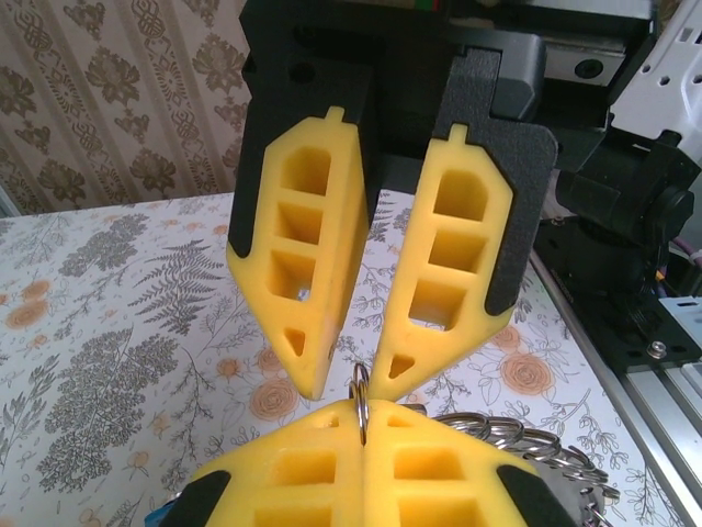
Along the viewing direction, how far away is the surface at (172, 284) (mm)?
465 millimetres.
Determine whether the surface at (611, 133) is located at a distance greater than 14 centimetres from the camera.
Yep.
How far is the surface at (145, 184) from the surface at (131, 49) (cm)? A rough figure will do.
20 centimetres.
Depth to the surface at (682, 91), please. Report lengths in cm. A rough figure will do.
28 centimetres.
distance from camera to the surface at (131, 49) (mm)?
537 millimetres.
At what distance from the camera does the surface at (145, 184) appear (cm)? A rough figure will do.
66 centimetres.
